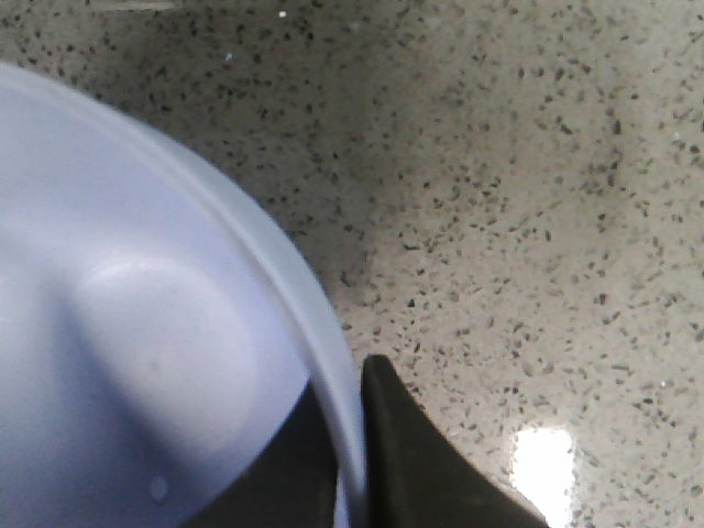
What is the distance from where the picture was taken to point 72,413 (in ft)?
0.473

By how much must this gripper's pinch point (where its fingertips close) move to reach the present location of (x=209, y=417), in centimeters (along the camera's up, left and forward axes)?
(-1.1, 3.9, 2.4)

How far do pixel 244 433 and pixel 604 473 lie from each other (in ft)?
0.338

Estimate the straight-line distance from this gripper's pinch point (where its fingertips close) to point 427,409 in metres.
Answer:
0.050

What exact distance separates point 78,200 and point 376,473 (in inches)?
3.65

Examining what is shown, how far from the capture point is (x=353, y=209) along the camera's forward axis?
15.5 centimetres

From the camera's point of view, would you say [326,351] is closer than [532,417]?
Yes

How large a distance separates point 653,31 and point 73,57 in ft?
0.529

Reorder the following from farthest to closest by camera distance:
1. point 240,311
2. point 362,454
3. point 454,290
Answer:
1. point 454,290
2. point 240,311
3. point 362,454

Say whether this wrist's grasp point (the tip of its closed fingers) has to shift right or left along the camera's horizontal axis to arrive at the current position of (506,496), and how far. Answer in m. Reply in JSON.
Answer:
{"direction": "right", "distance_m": 0.018}

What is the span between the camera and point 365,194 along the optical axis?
6.07 inches

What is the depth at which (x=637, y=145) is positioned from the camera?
0.477 ft

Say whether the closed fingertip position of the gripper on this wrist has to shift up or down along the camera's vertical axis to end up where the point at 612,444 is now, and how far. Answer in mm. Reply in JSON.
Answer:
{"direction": "down", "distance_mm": 23}

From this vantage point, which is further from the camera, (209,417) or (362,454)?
(209,417)

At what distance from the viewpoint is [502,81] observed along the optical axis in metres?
0.147

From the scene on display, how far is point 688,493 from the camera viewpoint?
0.155 metres

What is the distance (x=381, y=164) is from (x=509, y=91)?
40mm

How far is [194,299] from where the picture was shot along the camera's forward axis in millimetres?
137

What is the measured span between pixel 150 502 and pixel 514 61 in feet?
0.501

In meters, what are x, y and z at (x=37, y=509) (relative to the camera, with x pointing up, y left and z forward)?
(-0.067, 0.083, 0.142)

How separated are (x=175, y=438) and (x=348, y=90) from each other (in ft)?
0.345

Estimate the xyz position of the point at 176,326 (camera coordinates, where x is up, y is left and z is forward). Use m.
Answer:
(-0.019, 0.046, 0.139)

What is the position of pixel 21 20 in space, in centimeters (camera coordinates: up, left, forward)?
(6.8, 9.8, 15.9)

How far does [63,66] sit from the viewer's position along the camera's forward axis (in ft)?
0.523

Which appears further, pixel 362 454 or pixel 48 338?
pixel 48 338

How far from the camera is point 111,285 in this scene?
0.139 m

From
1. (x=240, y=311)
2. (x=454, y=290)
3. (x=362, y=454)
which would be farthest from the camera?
(x=454, y=290)
